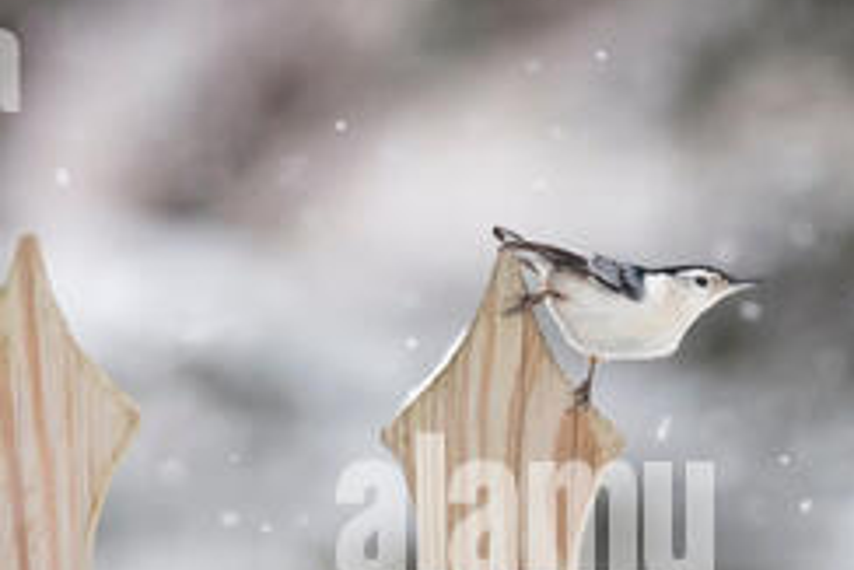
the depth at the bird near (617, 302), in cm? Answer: 131.4 cm
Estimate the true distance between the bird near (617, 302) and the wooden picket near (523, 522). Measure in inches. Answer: 5.1 in
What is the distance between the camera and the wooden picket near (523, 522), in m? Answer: 1.299 m
